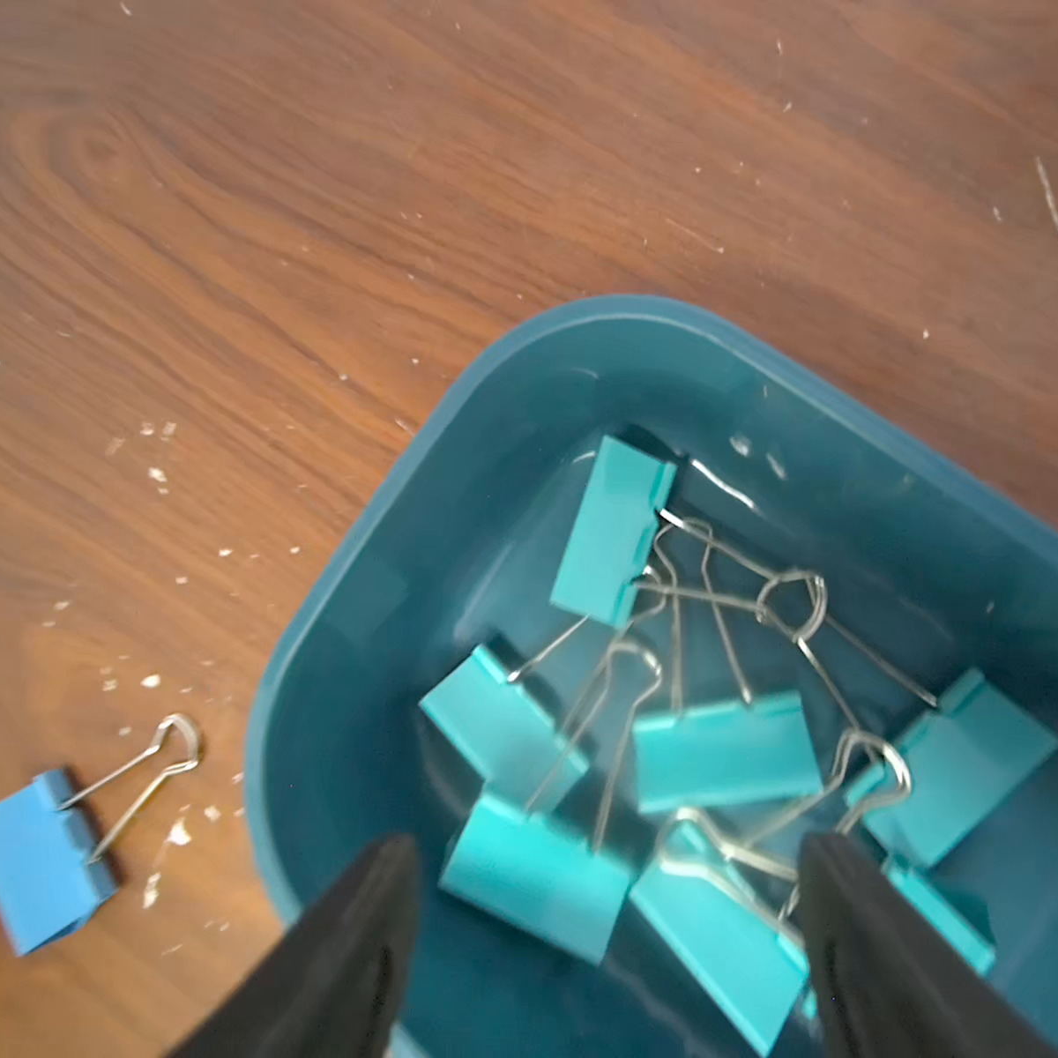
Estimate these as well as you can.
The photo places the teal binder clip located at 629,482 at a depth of 7.2 inches.
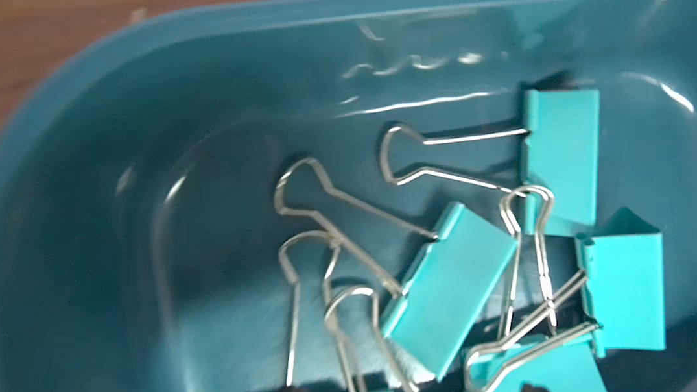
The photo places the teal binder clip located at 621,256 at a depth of 6.6 inches.
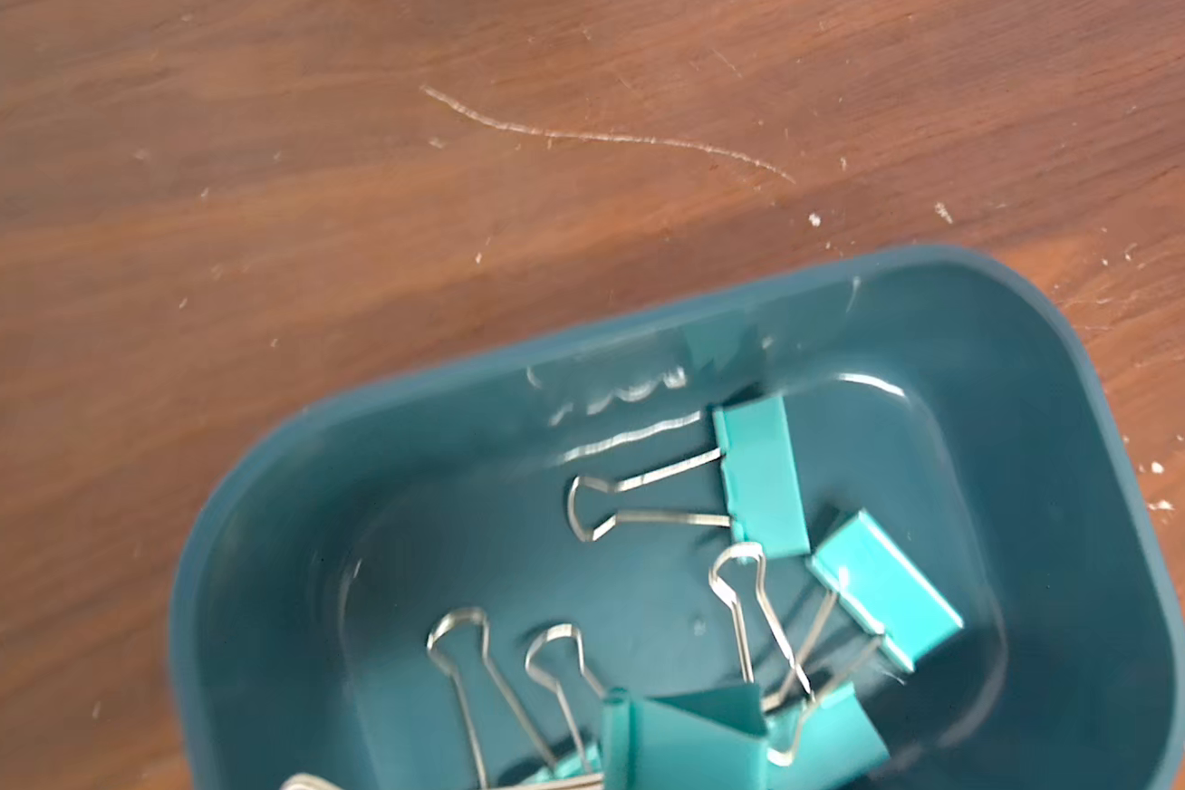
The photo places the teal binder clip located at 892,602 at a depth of 8.5 inches.
